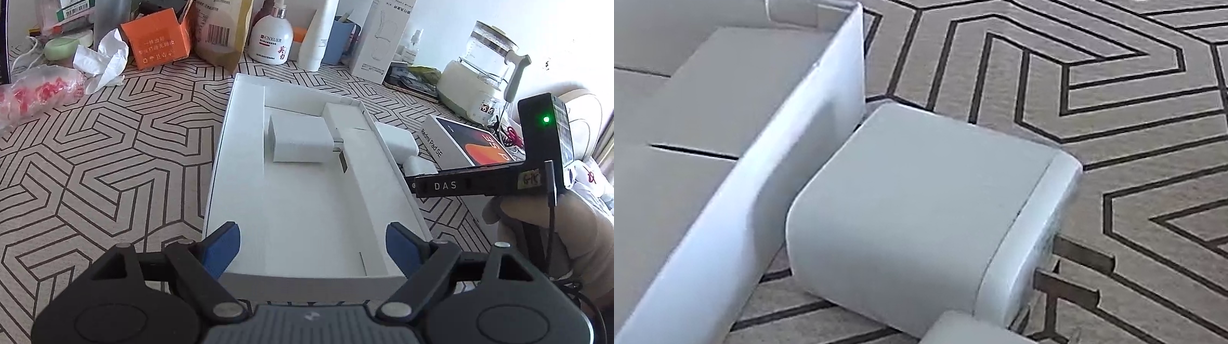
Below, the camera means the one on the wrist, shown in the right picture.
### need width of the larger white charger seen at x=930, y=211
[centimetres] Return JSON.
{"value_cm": 5.8}

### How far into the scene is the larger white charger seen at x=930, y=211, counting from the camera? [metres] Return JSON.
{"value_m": 0.183}

